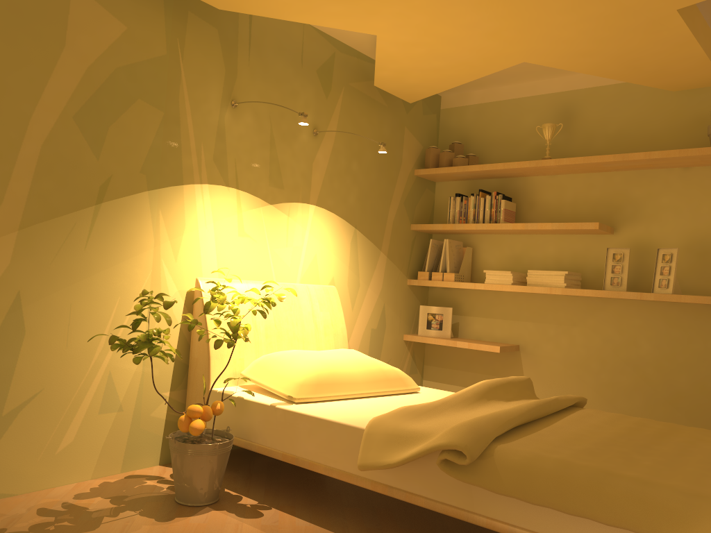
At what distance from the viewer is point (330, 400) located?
2745mm

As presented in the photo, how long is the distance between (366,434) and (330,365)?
0.69m

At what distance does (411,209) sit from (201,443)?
99.7 inches

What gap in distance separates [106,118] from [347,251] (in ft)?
5.65

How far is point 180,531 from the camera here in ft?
7.12

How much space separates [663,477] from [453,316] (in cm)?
282

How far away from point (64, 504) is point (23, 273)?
0.90 m

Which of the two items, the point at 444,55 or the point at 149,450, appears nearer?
the point at 149,450

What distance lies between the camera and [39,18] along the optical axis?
7.88 ft

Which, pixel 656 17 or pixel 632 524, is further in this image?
pixel 656 17

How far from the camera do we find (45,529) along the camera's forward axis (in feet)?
6.91

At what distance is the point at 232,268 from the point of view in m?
3.20

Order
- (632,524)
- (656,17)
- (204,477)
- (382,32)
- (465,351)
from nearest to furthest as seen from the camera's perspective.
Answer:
1. (632,524)
2. (204,477)
3. (656,17)
4. (382,32)
5. (465,351)

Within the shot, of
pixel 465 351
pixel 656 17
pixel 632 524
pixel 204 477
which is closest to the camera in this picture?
pixel 632 524

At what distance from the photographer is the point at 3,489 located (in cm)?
236

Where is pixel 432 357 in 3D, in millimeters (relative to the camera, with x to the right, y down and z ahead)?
(582, 681, 4629)

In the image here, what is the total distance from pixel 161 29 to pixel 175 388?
1674 mm

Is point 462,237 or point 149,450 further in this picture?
point 462,237

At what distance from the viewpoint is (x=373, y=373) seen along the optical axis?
297 cm

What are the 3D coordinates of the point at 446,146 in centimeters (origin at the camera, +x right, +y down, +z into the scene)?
(69, -91, 467)

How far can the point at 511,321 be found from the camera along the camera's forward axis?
14.0 feet

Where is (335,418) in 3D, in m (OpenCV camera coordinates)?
(-0.08, 0.59, 2.40)

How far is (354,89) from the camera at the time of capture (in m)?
3.91
